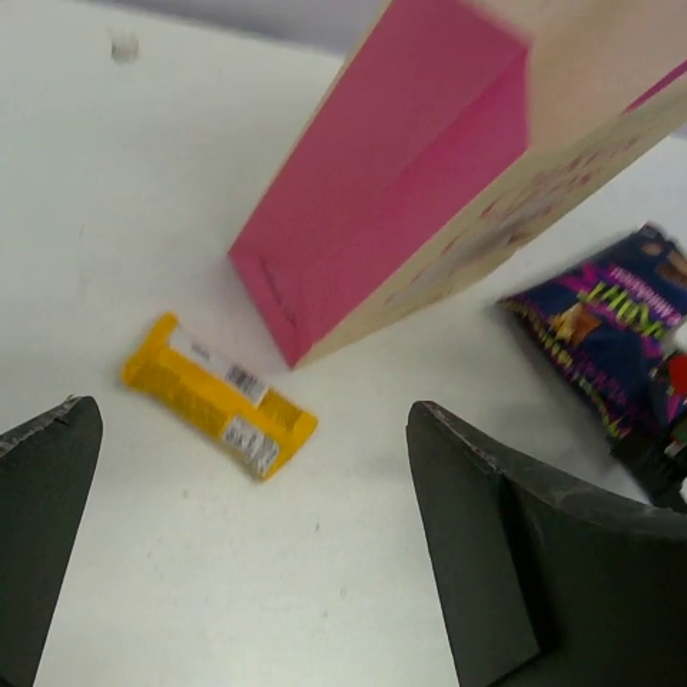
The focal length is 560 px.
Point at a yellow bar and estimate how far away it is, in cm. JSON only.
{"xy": [218, 397], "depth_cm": 38.5}
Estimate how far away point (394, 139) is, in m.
0.254
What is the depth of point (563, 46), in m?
0.201
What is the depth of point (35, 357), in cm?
38.4
